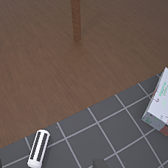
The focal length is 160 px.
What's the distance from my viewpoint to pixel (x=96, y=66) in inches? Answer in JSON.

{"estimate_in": 54.7}

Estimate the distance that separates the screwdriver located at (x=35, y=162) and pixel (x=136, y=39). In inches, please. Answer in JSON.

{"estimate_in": 67.7}

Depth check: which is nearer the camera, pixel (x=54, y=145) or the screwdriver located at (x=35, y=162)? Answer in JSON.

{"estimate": "screwdriver located at (x=35, y=162)"}

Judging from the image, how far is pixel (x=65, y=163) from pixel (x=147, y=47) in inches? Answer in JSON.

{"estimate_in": 64.1}

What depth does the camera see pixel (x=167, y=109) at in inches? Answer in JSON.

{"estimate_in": 9.4}

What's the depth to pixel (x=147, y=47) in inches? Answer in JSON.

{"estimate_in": 62.8}

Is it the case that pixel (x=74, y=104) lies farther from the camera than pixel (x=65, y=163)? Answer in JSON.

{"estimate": true}

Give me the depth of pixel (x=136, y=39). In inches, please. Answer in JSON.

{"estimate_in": 65.6}

